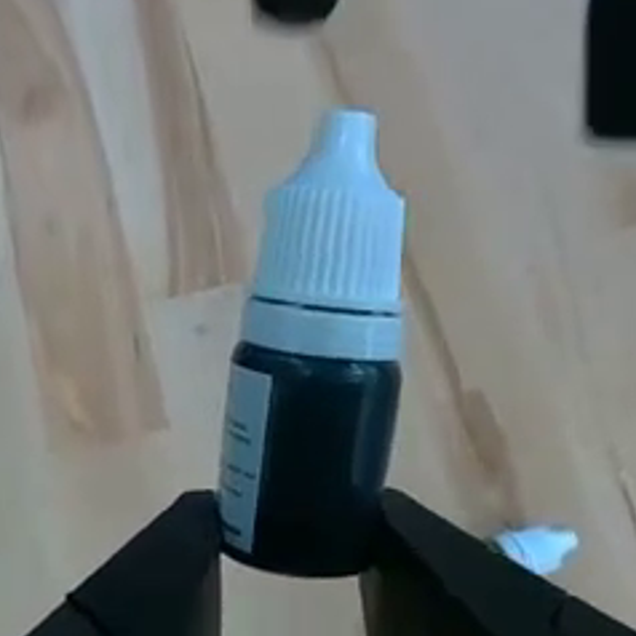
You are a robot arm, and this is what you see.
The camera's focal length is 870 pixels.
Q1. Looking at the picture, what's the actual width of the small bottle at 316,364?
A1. 0.017 m

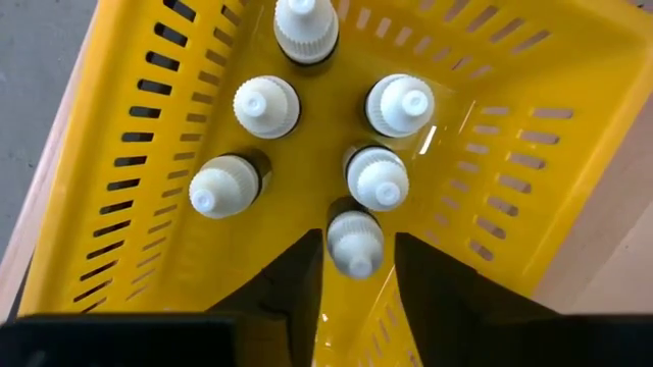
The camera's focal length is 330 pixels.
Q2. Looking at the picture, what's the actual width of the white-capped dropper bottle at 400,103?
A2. 0.020 m

